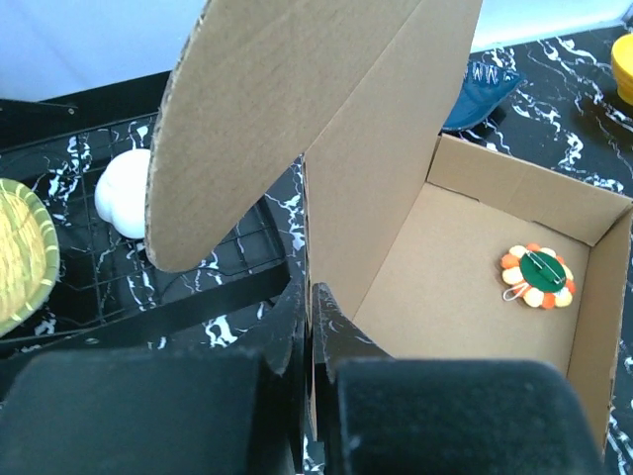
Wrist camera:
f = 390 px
**Which one's further back, the spot at pixel column 281, row 197 or the spot at pixel column 219, row 330? Tell me briefly.**
the spot at pixel column 281, row 197

**Can you tell me which is farther away, the spot at pixel column 147, row 293 or the spot at pixel column 111, row 339? Answer in a sentence.**
My answer is the spot at pixel column 147, row 293.

**whats closer to the camera the spot at pixel column 561, row 205 or the spot at pixel column 175, row 316
Tell me briefly.**
The spot at pixel column 175, row 316, it seems.

**What's the z-distance of the spot at pixel column 463, row 217 from the camera? Tell me briefly.**
About 0.401 metres from the camera.

